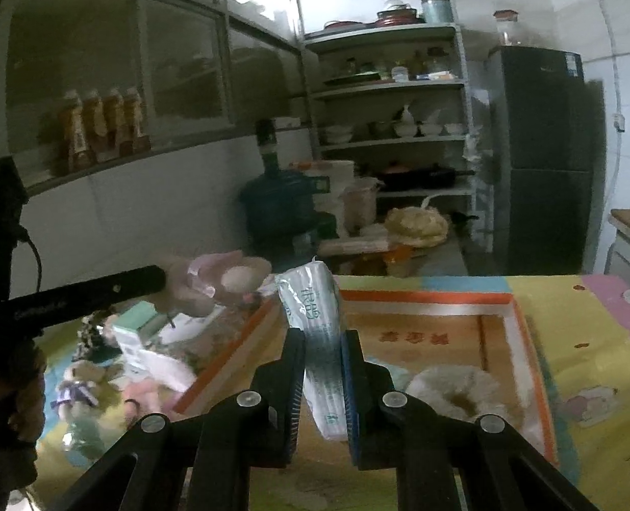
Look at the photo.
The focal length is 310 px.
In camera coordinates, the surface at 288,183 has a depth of 107.3 cm.
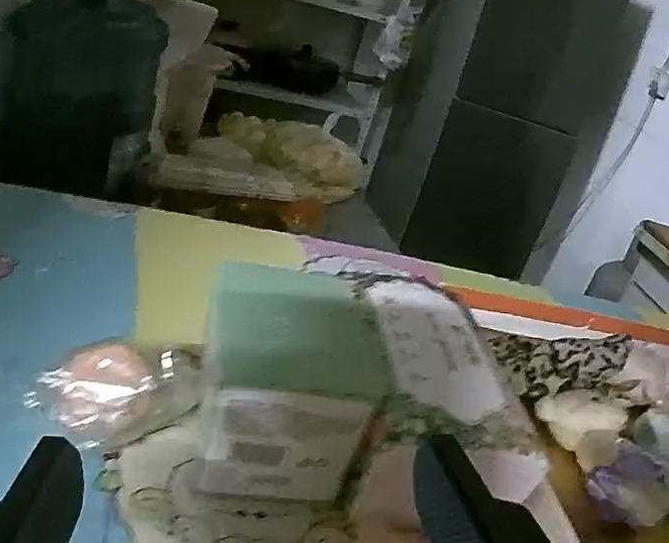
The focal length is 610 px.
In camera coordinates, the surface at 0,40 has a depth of 77.4 cm.
